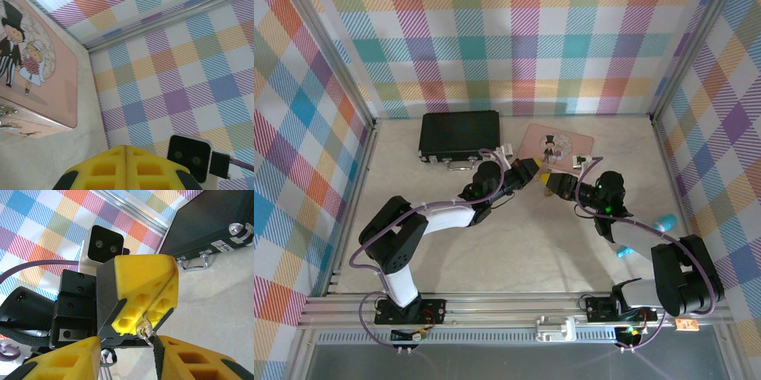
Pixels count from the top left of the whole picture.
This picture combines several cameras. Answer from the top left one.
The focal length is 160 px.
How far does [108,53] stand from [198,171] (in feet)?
2.10

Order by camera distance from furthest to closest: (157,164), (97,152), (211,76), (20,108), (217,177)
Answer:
(211,76) > (97,152) > (20,108) > (217,177) > (157,164)

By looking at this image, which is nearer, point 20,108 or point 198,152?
point 198,152

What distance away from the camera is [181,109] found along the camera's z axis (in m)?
0.60

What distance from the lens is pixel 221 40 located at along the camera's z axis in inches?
23.52

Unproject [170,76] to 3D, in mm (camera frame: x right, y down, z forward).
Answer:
(187, -78, 631)

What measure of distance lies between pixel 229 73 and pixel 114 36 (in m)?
0.48

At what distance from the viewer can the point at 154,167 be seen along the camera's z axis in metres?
0.07

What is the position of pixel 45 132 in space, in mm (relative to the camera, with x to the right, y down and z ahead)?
(-133, 62, 261)

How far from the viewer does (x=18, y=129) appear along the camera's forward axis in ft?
0.77

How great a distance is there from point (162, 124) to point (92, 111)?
0.28 meters

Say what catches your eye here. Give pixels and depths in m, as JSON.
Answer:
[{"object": "pink picture-lidded tin", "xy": [47, 79], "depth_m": 0.240}]

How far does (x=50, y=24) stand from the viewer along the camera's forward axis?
0.45m

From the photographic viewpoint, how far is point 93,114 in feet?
1.81

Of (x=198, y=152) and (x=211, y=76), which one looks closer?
(x=198, y=152)

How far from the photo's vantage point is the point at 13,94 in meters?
0.18

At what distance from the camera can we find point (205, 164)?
15.3 centimetres

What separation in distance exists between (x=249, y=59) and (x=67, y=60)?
0.63 meters
